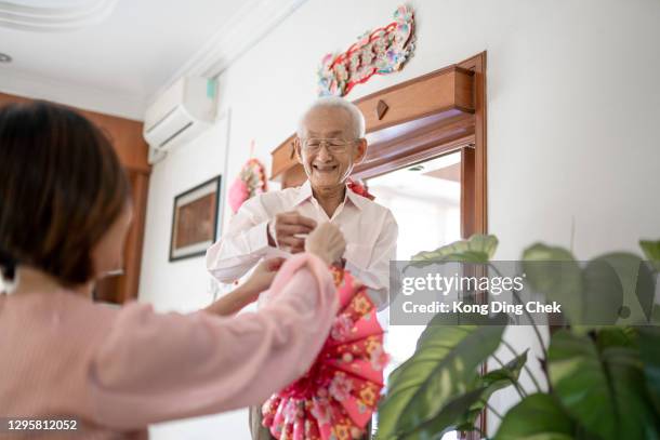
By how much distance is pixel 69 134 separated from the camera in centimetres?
86

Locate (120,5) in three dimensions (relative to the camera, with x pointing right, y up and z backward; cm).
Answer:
(-134, 137, -378)

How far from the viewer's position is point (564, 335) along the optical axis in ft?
3.39

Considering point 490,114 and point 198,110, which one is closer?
point 490,114

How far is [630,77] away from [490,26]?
0.61 meters

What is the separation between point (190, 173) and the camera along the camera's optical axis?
468cm

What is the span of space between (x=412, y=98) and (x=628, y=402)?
1463 mm

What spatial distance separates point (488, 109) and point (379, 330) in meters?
1.17

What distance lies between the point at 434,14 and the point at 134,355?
1.93 m

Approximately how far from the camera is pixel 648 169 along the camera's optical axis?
1507 millimetres

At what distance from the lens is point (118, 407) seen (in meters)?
0.79

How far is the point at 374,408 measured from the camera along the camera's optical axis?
43.0 inches

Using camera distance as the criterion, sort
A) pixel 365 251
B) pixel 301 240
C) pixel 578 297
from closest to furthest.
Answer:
pixel 578 297 → pixel 301 240 → pixel 365 251

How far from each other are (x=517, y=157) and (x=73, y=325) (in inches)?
58.6

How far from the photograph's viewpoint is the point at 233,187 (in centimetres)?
365

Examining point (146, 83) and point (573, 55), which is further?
point (146, 83)

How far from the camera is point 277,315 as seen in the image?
908 millimetres

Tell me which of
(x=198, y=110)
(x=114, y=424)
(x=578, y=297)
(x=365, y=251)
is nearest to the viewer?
(x=114, y=424)

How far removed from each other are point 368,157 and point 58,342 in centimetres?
194

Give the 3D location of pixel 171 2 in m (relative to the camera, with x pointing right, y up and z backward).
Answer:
(-0.99, 1.36, -3.68)

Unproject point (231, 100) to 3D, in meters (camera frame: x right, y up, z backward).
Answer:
(-0.70, 0.85, -4.18)

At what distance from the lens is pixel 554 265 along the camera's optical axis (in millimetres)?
1046

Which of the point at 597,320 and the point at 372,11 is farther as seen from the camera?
the point at 372,11
